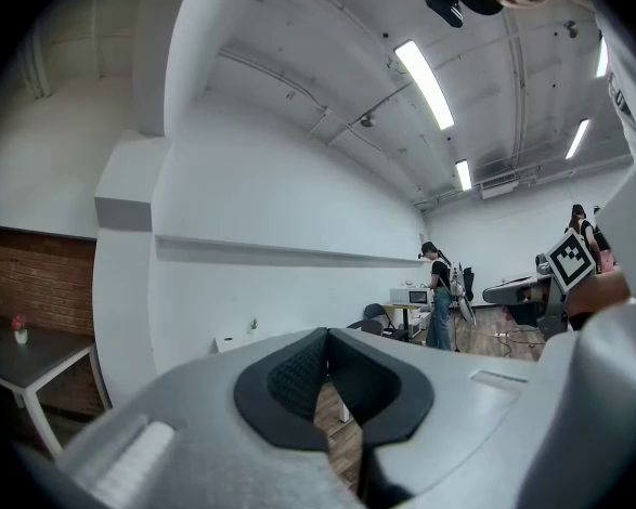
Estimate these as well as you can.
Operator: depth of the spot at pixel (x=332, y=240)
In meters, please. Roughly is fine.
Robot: About 1.83 m.
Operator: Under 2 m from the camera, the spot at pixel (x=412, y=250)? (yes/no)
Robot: no
